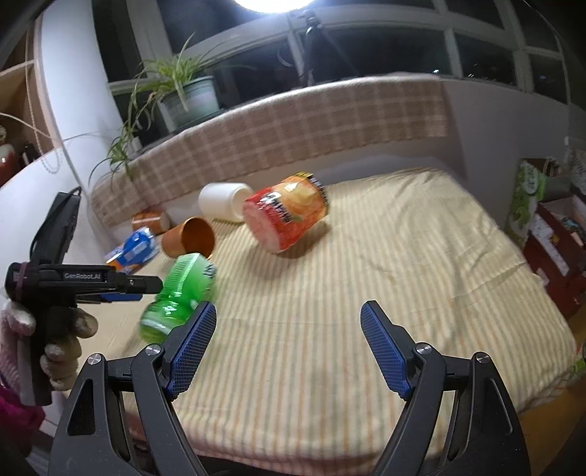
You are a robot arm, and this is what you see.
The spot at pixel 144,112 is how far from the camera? 83.5 cm.
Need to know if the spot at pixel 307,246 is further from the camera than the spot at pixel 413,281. Yes.
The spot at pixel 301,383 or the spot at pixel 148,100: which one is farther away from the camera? The spot at pixel 148,100.
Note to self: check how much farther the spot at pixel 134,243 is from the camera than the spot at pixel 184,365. 30.5 cm.
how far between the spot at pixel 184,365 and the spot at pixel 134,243 41.0 cm.
